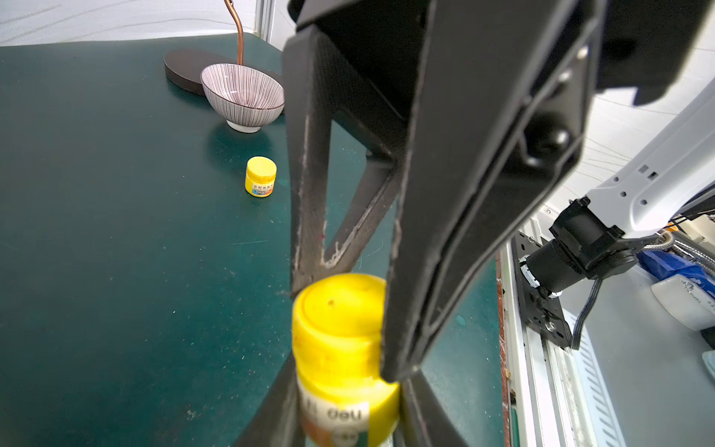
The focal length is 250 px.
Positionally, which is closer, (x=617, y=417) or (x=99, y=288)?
(x=99, y=288)

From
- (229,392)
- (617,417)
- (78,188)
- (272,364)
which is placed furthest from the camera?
(617,417)

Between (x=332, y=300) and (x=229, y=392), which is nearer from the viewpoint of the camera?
(x=332, y=300)

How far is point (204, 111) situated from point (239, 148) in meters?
0.087

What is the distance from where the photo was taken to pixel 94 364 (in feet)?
0.548

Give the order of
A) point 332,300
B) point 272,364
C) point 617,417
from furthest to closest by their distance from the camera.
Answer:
point 617,417
point 272,364
point 332,300

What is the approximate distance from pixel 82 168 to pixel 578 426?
576 millimetres

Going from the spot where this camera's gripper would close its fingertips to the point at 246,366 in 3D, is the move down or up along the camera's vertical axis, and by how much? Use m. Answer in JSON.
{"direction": "down", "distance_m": 0.060}

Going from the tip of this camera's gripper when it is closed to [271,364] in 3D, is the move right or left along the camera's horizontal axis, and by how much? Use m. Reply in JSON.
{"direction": "left", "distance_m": 0.067}

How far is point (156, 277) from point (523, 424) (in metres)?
0.372

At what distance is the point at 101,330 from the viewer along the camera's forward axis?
0.179 metres

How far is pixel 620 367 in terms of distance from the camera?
352 millimetres

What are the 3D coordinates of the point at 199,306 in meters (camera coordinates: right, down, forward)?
(-0.130, 0.071, 0.212)

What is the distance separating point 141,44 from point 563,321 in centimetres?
78.4

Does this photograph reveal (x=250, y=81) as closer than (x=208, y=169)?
No

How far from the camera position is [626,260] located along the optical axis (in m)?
0.297

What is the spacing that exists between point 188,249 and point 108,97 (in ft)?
0.821

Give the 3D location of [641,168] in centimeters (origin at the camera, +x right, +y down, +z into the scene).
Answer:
(33.7, -5.2, 29.3)

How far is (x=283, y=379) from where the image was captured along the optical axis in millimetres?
79

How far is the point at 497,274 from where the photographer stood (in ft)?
1.262

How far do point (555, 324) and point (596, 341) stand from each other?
0.087 m

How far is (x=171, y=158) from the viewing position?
29.9 centimetres

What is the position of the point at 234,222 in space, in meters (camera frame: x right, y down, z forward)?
(-0.131, 0.006, 0.275)

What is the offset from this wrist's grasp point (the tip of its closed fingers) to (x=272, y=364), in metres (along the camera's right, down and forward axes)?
(-0.067, 0.062, 0.108)

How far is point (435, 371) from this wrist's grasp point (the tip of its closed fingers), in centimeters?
20.1

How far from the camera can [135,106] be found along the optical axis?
33.0 centimetres

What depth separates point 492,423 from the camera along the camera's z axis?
240mm
